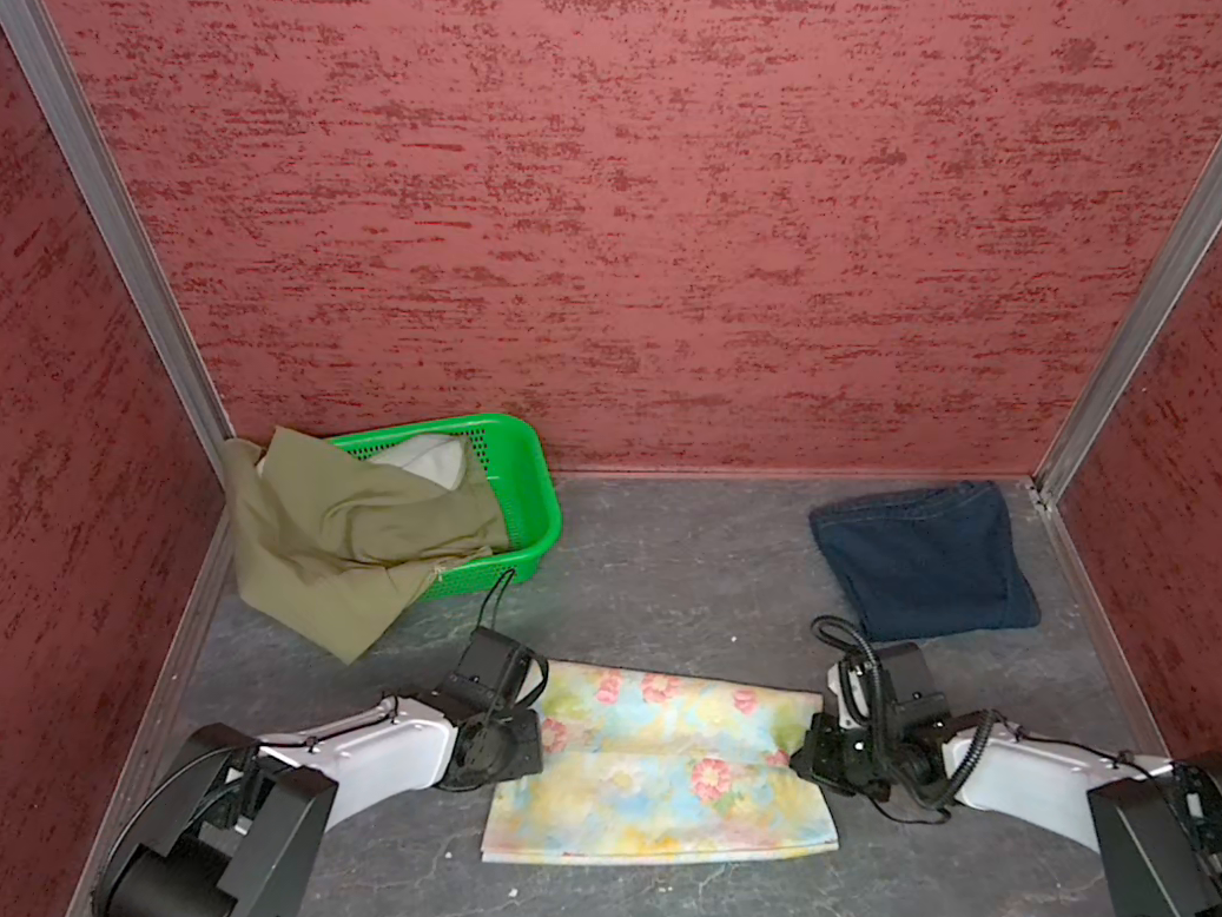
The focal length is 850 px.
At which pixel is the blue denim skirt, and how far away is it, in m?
(911, 561), 1.124 m
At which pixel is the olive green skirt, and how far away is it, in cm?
(335, 543), 114.1 cm
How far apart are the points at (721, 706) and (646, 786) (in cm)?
13.3
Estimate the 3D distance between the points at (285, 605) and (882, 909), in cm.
72.0
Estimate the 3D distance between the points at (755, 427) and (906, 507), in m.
0.233
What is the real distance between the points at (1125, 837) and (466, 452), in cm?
87.4
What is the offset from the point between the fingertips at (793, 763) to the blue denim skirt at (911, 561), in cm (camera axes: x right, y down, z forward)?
19.2, -22.5, 17.0
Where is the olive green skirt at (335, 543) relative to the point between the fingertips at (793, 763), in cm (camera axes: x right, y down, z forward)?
-57.3, -24.8, 18.7
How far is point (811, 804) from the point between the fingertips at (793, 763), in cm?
6.8
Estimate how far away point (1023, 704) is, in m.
1.016
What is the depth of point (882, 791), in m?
0.873
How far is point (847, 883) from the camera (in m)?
0.875
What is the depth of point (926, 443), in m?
1.230
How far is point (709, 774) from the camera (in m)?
0.933
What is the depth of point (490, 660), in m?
0.765
